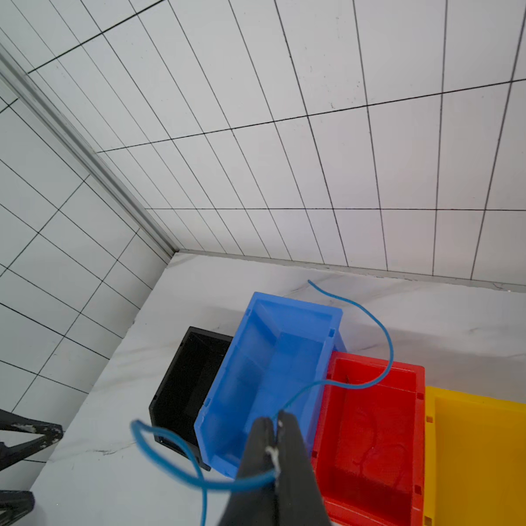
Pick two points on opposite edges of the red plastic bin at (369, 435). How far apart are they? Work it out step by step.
Actual span ≈ 12.3 cm
Edge pixels: (314, 444), (424, 444)
Apparent span = 424 - 314 = 110 px
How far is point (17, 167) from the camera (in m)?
0.561
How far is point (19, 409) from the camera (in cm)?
59.3
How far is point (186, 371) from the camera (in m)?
0.538
